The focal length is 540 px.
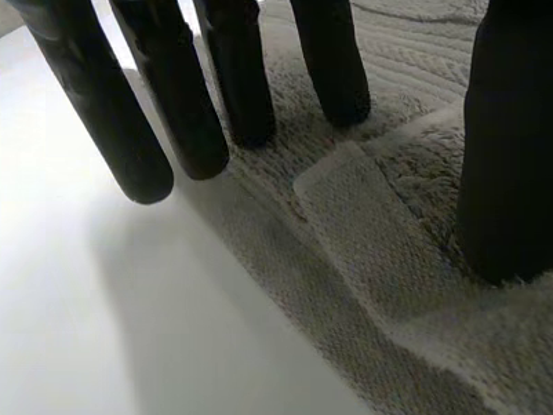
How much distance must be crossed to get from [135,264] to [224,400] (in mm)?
63

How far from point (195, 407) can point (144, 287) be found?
0.047 meters

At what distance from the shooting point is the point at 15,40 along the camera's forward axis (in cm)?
50.6

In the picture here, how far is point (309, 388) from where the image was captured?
0.348 ft

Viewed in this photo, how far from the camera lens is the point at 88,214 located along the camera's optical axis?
19.9 cm

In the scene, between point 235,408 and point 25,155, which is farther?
point 25,155

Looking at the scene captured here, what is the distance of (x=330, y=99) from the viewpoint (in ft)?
0.546

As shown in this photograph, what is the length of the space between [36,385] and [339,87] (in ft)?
0.383

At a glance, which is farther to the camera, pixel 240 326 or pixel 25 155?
pixel 25 155

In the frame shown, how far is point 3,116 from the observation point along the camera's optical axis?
34.3 cm

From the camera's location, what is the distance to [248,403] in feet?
0.357

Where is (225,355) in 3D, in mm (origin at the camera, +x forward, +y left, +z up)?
(121, 11, -33)

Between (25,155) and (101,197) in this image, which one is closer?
(101,197)

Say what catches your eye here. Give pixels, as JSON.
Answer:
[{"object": "small flat tag", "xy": [359, 225]}]

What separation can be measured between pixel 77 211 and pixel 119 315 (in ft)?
0.232

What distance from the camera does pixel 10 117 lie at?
335 millimetres

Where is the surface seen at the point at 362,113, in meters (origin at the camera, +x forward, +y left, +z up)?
(0.168, -0.027, 0.029)

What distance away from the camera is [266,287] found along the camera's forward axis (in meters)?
0.130
